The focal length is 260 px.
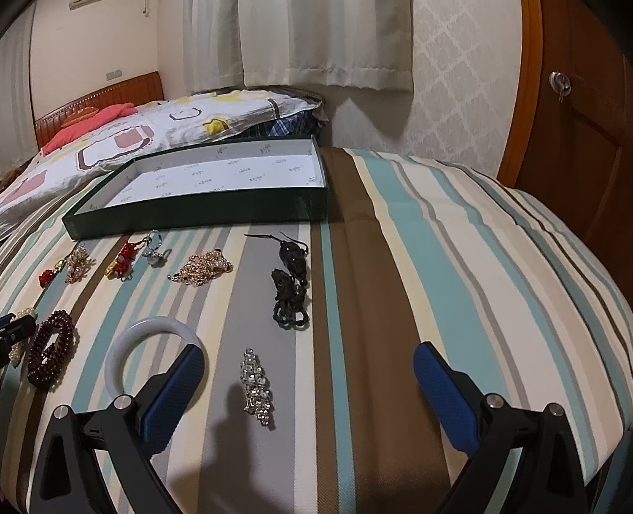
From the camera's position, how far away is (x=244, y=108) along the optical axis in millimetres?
789

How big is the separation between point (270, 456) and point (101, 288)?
201 mm

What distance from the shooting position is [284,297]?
16.5 centimetres

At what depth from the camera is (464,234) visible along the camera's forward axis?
0.248 meters

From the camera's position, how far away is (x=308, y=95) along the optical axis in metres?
0.943

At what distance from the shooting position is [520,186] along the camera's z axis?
60.3 centimetres

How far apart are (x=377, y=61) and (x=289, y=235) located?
29.57 inches

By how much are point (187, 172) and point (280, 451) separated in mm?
402

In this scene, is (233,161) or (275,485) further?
(233,161)

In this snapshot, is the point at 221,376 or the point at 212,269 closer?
the point at 221,376

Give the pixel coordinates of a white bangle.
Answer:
(146, 328)

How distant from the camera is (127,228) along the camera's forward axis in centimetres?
23.0

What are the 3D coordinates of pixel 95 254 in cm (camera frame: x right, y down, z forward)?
(-23.9, -0.8, 20.5)

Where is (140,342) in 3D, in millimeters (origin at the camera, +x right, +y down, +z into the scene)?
(-118, 55, 137)

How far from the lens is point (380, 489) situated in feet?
0.265

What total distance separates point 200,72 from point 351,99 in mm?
1031

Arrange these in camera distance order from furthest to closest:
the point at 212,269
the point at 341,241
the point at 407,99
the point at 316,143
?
the point at 407,99
the point at 316,143
the point at 341,241
the point at 212,269

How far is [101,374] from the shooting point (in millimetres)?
113
